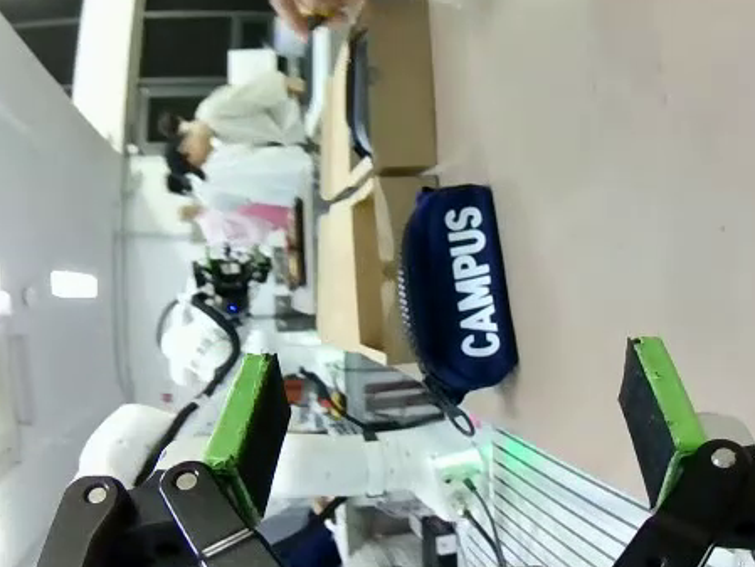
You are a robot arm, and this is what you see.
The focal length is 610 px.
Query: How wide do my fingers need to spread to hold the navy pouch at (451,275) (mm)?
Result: Approximately 105 mm
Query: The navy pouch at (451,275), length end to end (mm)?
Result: Approximately 201 mm
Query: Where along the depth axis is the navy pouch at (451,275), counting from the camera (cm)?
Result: Approximately 60.5 cm
